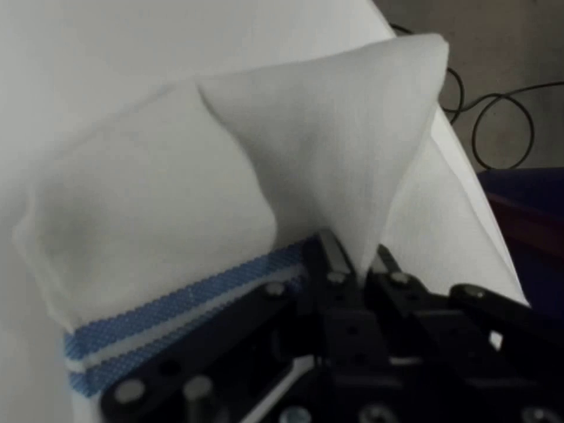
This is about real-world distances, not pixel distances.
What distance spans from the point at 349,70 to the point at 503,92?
3.475 feet

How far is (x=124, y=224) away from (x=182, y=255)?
0.076ft

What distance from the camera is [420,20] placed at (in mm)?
972

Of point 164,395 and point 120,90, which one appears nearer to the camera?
point 164,395

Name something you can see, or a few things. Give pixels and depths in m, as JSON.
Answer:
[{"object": "towel", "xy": [143, 223], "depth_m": 0.149}]

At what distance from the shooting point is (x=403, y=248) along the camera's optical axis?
17.2 cm

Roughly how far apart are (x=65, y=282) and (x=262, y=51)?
0.111 metres

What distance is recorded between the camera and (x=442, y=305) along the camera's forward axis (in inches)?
4.68

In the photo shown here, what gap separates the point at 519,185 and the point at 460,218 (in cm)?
73.7

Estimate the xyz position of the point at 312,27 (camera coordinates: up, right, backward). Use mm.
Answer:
(74, 12, -174)

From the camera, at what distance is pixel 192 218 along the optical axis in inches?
6.02

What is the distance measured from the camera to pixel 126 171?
0.148 metres

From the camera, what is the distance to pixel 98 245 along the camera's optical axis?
5.73 inches

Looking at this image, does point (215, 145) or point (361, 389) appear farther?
point (215, 145)

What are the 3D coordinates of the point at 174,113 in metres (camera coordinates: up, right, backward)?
(0.036, -0.040, -0.157)

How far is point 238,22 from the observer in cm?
16.4

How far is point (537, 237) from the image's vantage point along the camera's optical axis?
712mm
